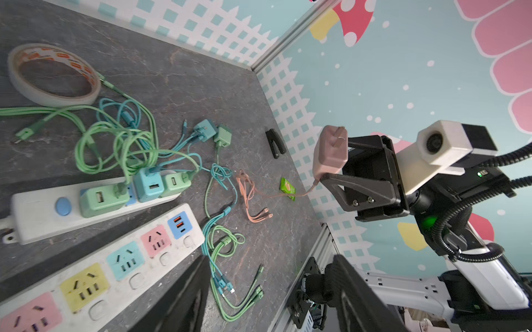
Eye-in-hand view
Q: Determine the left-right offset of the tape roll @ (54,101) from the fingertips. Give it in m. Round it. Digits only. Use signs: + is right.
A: -0.30
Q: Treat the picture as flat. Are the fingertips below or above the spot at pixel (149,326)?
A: above
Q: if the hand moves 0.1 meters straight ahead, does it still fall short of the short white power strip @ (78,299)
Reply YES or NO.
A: NO
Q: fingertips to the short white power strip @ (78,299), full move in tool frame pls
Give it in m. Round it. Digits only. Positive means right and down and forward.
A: [-0.21, 0.14, 0.06]
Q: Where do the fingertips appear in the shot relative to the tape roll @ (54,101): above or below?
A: below
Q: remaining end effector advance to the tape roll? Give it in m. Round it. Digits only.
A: 0.21
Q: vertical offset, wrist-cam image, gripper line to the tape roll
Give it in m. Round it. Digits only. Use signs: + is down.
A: -0.04
